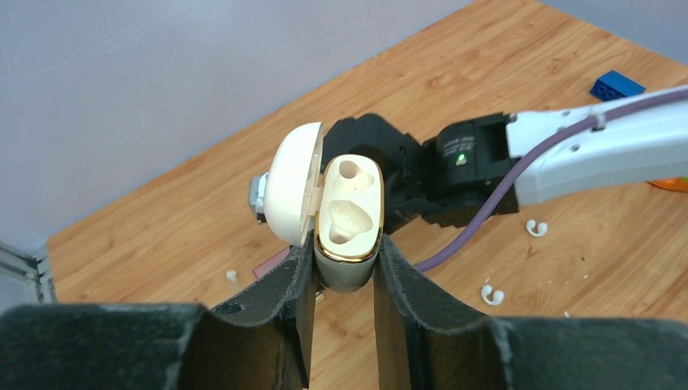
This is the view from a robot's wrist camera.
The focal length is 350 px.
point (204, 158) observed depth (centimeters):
65
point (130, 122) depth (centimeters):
55
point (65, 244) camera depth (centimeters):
58
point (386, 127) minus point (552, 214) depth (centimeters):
-22
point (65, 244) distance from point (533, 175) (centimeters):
70
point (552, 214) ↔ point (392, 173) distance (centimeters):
35
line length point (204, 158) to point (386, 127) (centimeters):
47
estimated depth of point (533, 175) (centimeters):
25
